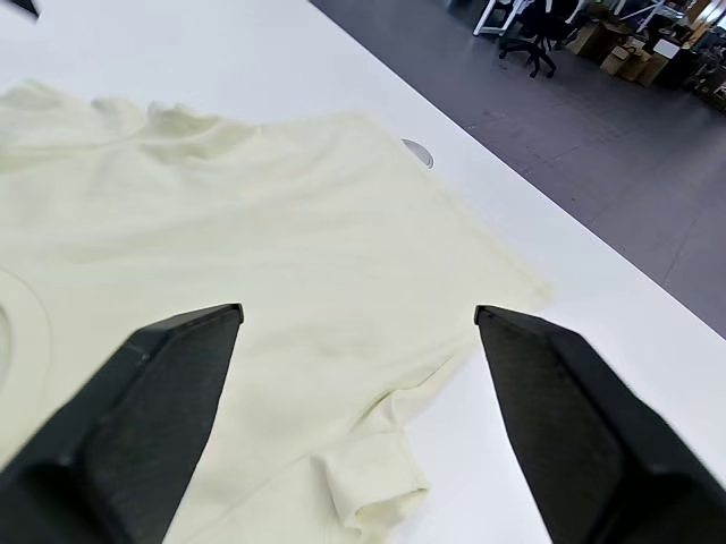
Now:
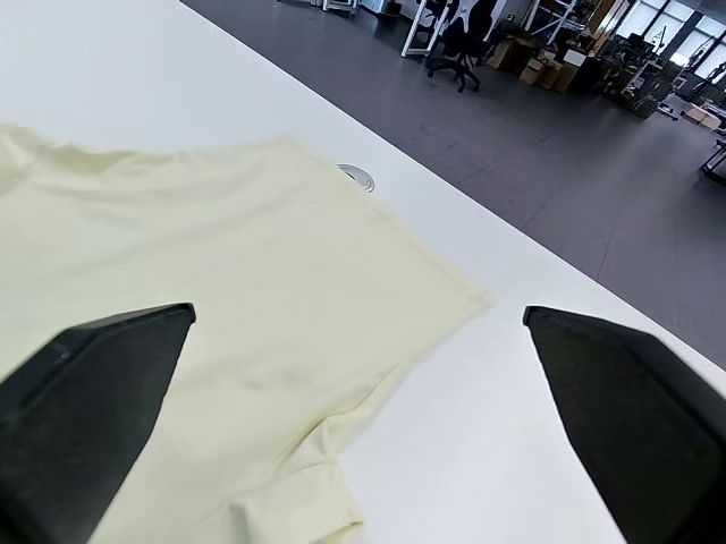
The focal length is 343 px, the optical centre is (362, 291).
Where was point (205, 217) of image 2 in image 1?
[283, 184]
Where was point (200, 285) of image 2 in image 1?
[276, 245]
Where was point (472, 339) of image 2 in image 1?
hidden
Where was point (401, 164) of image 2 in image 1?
[468, 148]
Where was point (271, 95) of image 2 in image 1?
[347, 70]
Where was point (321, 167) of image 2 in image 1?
[390, 145]
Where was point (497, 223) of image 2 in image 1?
[563, 217]
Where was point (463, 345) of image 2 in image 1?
hidden
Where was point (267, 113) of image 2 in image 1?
[342, 88]
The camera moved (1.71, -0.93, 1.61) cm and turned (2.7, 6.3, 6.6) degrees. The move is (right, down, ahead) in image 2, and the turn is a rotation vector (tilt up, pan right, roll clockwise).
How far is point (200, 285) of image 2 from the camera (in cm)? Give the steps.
In image 1: (276, 245)
Lens distortion: small
Corrected for the turn = (276, 245) rotated by (-2.7, -6.3, -6.6) degrees = (231, 273)
Shift in x = 231 - 200 = 31 px
Pixels from centre = 231 - 362 = -131 px
Depth = (focal length * move right - pixels from centre * move ahead) / shift = (343 * 1.71 - (-131) * 1.61) / 31 = (586.53 - (-210.91)) / 31 = 797.44 / 31 = 25.7 cm
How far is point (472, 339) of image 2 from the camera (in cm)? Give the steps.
In image 1: hidden, so can't triangulate
Estimated depth ~ 30.8 cm
